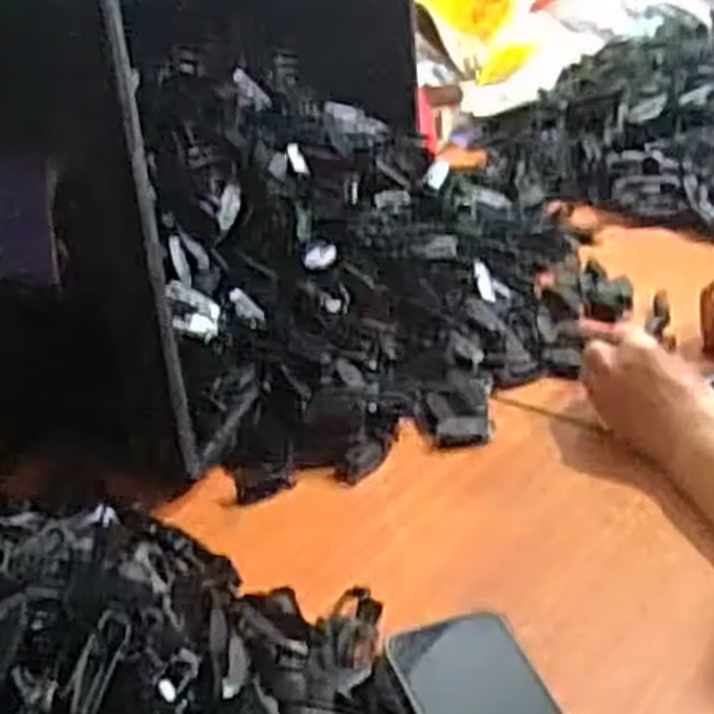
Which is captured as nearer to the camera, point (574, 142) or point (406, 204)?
point (406, 204)

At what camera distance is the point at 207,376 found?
83.6cm

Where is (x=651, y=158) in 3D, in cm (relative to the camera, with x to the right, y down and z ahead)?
(34.1, -23.2, 126.8)

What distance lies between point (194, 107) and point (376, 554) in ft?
1.614

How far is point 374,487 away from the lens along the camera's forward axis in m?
0.813

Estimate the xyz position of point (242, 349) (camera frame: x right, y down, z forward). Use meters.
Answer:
(-0.095, -0.007, 0.876)

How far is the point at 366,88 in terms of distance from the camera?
117.3cm

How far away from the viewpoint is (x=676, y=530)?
0.736 meters

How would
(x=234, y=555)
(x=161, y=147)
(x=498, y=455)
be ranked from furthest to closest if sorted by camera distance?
(x=161, y=147), (x=498, y=455), (x=234, y=555)

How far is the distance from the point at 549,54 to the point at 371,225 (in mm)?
752

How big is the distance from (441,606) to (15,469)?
36.2 cm

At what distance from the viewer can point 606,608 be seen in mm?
680

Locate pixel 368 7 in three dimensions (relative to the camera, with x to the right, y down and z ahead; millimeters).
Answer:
(11, -372, 1131)

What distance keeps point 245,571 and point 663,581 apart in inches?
10.67

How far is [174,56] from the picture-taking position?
1023 millimetres

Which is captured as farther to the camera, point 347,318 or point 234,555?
point 347,318

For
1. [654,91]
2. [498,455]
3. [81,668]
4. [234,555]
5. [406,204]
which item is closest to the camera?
[81,668]

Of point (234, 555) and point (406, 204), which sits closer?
point (234, 555)

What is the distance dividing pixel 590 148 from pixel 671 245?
21.9 cm

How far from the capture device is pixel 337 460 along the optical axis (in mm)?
823

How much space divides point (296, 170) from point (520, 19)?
972 millimetres

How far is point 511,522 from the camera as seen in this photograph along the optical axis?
0.772m

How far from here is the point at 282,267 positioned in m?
0.944
